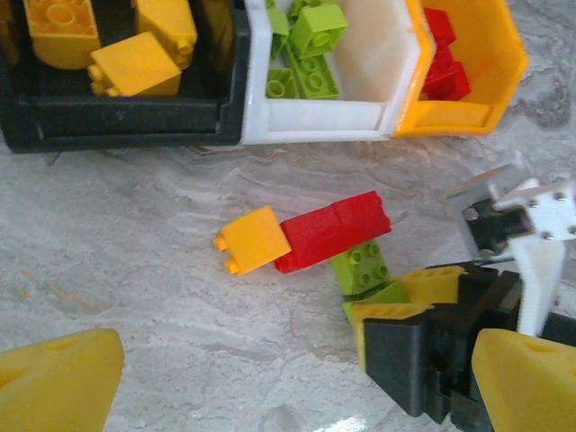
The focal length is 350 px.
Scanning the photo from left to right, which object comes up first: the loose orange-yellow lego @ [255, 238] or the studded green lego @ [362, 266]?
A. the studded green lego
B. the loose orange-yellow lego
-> B.
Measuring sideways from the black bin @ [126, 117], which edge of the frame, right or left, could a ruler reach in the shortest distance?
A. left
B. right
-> A.
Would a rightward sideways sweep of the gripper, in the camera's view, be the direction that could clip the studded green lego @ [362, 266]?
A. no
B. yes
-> B.
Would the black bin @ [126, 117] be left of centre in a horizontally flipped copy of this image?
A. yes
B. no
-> B.
